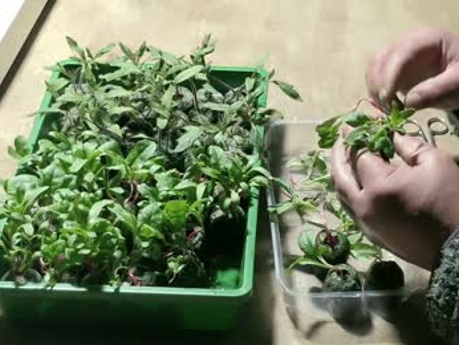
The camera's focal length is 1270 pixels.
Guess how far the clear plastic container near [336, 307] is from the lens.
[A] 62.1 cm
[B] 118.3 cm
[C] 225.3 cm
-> [B]
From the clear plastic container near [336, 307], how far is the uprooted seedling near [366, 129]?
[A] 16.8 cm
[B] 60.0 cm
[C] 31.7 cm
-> [A]
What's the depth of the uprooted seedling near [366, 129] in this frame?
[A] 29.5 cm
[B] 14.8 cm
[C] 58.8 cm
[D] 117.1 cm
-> [D]
